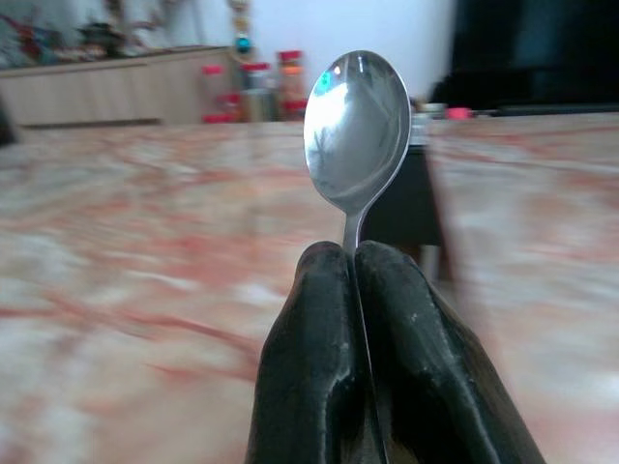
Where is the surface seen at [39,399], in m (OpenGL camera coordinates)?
(-0.163, -0.105, -0.239)

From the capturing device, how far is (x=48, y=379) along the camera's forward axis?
0.829 feet

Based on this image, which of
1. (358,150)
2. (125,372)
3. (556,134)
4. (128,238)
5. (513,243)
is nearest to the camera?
(358,150)

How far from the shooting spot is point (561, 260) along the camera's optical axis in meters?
0.331

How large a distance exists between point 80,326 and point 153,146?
0.684m

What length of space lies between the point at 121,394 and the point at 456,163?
0.522m

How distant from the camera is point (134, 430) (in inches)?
8.55

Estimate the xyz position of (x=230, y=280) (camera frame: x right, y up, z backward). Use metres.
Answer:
(-0.068, -0.047, -0.348)

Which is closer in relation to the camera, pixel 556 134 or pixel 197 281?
pixel 197 281

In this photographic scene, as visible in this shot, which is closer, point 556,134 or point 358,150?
point 358,150

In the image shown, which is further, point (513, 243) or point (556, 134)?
point (556, 134)

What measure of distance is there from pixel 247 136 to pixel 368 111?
31.72 inches

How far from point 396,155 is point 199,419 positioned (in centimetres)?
18.9

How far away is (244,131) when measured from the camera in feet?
3.051

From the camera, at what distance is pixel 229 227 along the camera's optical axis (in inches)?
17.83

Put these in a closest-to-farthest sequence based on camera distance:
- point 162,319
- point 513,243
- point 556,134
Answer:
point 162,319, point 513,243, point 556,134

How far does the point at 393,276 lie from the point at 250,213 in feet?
1.408

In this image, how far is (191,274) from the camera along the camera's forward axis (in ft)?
1.189

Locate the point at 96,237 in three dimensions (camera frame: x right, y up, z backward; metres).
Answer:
(-0.242, -0.011, -0.449)

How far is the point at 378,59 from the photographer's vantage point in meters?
0.152

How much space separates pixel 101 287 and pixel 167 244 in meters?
0.088

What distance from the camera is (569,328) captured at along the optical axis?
26.2cm

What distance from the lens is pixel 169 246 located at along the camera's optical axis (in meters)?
0.415
